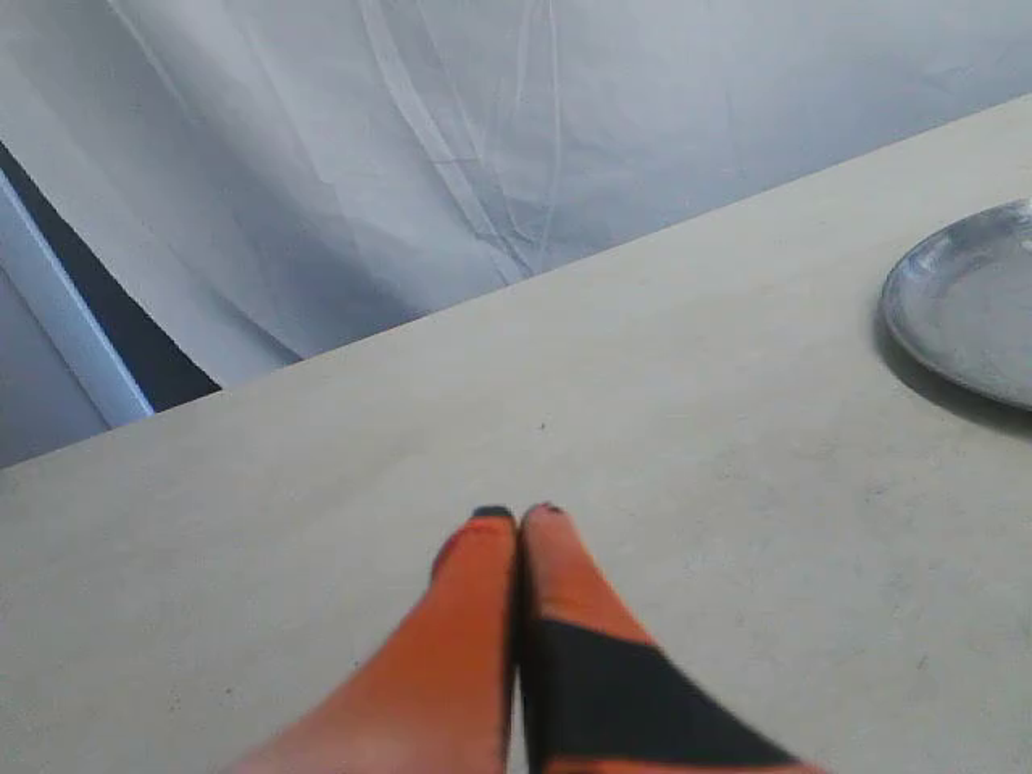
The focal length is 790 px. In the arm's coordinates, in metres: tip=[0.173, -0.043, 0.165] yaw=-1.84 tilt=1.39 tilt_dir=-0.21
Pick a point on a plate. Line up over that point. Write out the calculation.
Plate: at (958, 291)
Where the gripper would land: below the picture
Offset right in the picture ≈ 0.216 m
Offset up in the picture ≈ 0.340 m
Picture right, in the arm's axes = (cos(yaw), sin(yaw)) = (cos(-1.84), sin(-1.84)) = (-0.266, -0.964)
Picture up, in the arm's axes = (-sin(yaw), cos(yaw)) = (0.964, -0.266)
Move = offset right × picture right + offset up × picture up = 0.216 × (-0.266, -0.964) + 0.340 × (0.964, -0.266) = (0.270, -0.299) m
Goal = tip + move = (0.173, -0.043) + (0.270, -0.299) = (0.443, -0.342) m
Distance to move = √(0.270² + (-0.299)²) = 0.403 m
Lined up to begin with (within 0.02 m)? 0.403 ≥ 0.02, so no
